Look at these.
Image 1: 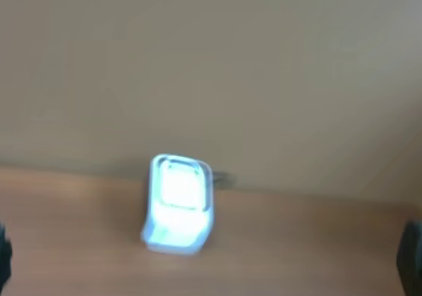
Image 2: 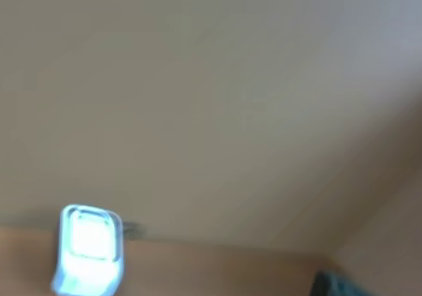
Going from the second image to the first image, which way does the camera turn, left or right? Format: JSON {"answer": "left"}
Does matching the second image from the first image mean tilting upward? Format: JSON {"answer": "yes"}
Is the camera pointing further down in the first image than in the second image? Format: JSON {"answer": "yes"}
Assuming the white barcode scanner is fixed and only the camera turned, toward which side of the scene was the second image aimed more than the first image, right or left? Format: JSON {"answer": "right"}
